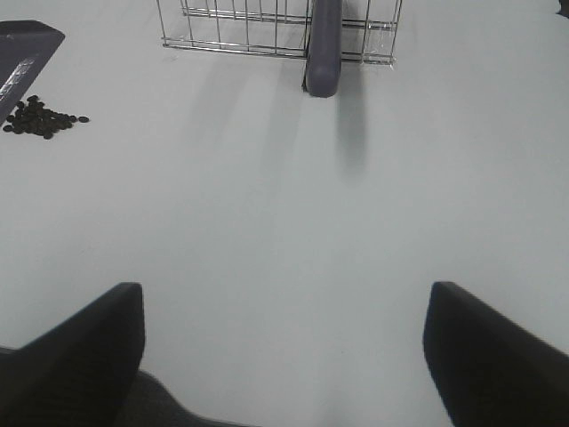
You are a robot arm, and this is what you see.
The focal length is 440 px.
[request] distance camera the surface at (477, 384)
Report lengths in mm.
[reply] 94
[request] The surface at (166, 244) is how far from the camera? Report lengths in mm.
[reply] 403
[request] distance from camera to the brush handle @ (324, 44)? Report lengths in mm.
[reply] 371
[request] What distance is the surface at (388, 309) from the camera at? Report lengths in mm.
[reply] 366
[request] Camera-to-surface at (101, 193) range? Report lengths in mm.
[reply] 437
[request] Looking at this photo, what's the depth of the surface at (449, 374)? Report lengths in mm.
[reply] 107
